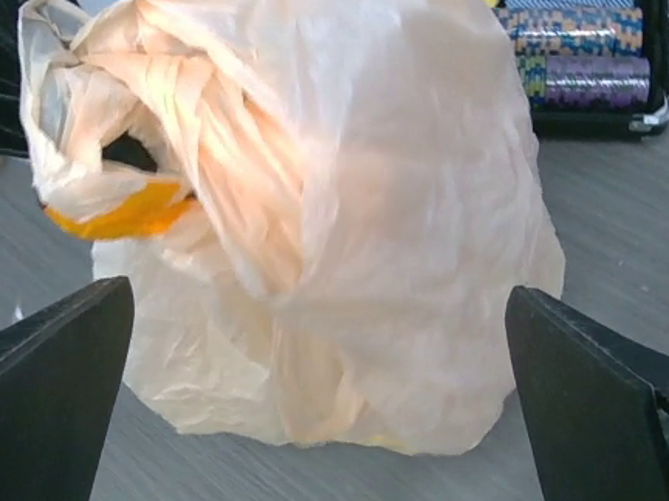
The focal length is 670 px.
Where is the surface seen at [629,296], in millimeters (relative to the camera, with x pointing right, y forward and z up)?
(190, 434, -29)

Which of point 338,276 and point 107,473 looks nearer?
point 338,276

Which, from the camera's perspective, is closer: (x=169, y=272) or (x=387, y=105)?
(x=387, y=105)

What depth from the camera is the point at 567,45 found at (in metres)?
0.467

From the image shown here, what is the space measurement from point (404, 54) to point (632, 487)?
0.122m

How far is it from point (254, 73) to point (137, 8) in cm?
4.3

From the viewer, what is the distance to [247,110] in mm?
172

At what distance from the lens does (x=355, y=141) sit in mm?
171

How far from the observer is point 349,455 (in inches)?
16.93

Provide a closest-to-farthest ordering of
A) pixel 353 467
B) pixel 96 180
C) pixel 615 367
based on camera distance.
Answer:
pixel 615 367 → pixel 96 180 → pixel 353 467

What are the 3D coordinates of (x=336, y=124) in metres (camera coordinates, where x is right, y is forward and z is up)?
(0.001, 0.167, 0.032)

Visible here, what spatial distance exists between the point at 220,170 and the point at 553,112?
35.0 centimetres

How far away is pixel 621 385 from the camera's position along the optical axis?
0.308 ft

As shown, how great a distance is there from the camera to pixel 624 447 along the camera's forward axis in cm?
9.4

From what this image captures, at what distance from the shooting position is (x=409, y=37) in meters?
0.176

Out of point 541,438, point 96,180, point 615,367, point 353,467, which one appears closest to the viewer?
point 615,367

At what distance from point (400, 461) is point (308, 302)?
271 mm

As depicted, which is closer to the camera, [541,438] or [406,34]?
[541,438]

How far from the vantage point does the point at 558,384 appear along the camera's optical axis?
0.392 feet

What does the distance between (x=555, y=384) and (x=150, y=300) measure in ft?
0.415

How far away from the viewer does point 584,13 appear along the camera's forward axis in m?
0.470

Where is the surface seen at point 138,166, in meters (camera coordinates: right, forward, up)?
(-0.058, 0.198, 0.025)

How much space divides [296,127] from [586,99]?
34.8 cm
